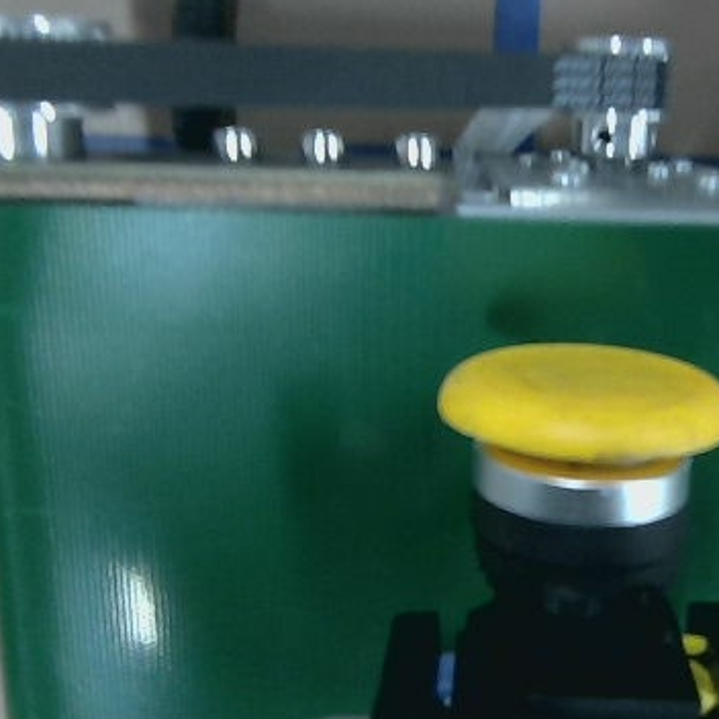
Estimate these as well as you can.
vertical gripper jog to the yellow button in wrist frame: 5 centimetres up.
